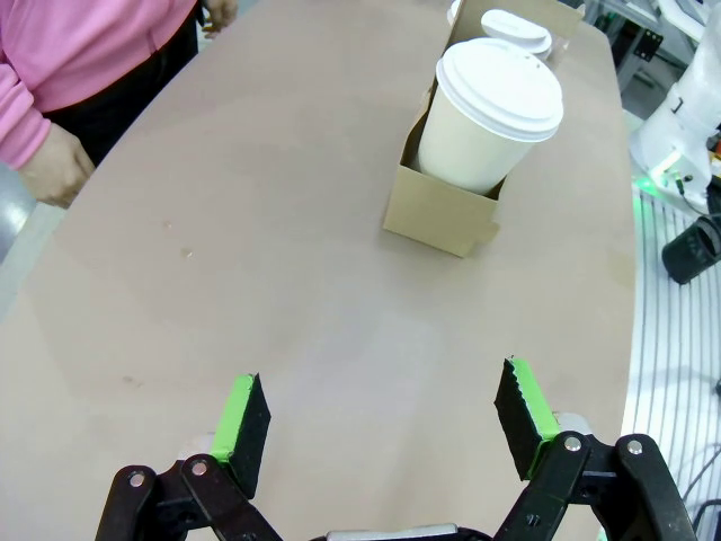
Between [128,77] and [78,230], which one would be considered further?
[128,77]

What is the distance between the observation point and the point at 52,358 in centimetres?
29.6

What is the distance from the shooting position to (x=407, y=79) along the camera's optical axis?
482mm

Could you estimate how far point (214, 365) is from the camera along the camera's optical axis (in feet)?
1.026

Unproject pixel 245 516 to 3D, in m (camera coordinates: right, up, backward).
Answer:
(-0.024, -0.050, -0.073)

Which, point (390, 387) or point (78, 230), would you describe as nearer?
point (390, 387)

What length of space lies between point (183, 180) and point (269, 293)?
0.525ft

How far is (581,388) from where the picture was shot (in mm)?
329

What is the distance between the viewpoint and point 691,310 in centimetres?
54.6

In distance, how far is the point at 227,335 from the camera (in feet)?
1.065

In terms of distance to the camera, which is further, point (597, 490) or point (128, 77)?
point (128, 77)

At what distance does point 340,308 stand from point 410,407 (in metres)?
0.100

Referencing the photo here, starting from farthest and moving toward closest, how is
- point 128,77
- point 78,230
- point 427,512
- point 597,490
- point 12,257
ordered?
point 12,257, point 128,77, point 78,230, point 427,512, point 597,490

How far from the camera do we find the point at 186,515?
87mm

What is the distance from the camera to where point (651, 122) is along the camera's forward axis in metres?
0.632

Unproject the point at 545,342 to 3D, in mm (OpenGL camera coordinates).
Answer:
(170, -60, -346)

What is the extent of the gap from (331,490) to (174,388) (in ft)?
0.491

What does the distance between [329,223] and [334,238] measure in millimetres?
17

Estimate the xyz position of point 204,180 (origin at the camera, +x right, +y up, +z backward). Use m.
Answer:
(-0.159, 0.097, -0.389)

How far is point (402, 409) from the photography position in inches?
12.24

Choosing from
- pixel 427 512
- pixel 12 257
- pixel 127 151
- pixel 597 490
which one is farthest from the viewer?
pixel 12 257

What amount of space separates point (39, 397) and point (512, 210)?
0.501 metres

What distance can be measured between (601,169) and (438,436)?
1.285 ft
